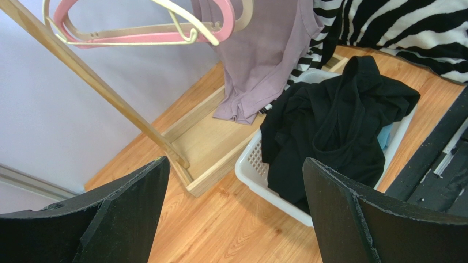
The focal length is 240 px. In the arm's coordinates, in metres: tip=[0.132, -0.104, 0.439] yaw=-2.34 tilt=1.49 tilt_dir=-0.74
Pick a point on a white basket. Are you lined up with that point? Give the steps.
White basket: pixel (251, 169)
Spot straight below the gripper: (306, 256)
Gap right in the picture ≈ -0.095 m
Gap up in the picture ≈ 0.180 m
Picture right, in the arm's axes = (cos(yaw), sin(yaw)) = (cos(-2.34), sin(-2.34)) = (-0.696, -0.718)
Picture up, in the arm's axes = (-sin(yaw), cos(yaw)) = (0.718, -0.696)
Move = gap right × picture right + gap up × picture up = -0.095 × (-0.696, -0.718) + 0.180 × (0.718, -0.696) = (0.195, -0.057) m
New position = tip + move = (0.132, -0.104) + (0.195, -0.057) = (0.327, -0.161) m
Length of the move = √(0.195² + (-0.057)²) = 0.203 m
Lined up (within 0.02 m)? 0.203 ≥ 0.02, so no
